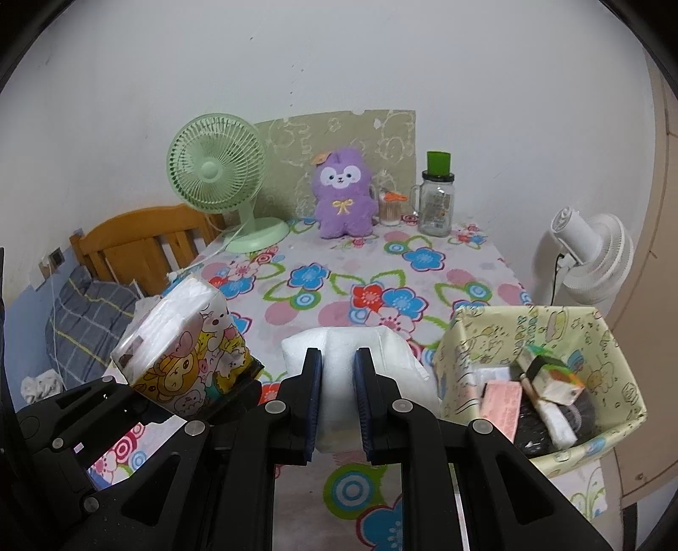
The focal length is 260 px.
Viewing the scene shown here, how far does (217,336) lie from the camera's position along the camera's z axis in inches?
3.77

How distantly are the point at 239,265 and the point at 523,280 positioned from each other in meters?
0.886

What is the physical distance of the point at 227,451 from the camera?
0.064 meters

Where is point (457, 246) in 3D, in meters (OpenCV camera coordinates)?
(0.254, -0.092, 0.506)

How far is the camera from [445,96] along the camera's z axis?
0.466m

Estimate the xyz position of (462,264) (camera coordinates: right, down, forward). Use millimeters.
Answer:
(238, -50, 452)

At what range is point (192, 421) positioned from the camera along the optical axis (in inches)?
2.64

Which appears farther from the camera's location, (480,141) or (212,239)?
(212,239)

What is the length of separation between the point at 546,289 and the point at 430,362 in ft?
2.679

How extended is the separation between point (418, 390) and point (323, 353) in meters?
0.055

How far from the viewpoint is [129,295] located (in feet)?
2.642

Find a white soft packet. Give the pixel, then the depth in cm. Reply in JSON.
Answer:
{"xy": [339, 352], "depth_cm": 13.3}

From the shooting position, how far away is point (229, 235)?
0.619 metres

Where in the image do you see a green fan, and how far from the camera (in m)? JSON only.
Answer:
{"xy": [216, 170], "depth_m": 0.418}

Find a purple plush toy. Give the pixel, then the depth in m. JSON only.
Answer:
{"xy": [344, 195], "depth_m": 0.542}

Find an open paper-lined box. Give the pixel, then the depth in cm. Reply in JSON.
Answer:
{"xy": [479, 335], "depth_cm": 22.8}

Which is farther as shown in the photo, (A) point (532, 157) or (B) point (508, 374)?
(A) point (532, 157)

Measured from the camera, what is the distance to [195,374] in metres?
0.089

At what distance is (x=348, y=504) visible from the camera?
0.174 meters

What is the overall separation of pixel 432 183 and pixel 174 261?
0.874 m

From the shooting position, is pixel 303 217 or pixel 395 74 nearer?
pixel 395 74

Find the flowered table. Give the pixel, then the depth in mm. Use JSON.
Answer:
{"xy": [373, 271], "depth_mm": 457}

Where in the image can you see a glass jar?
(437, 204)
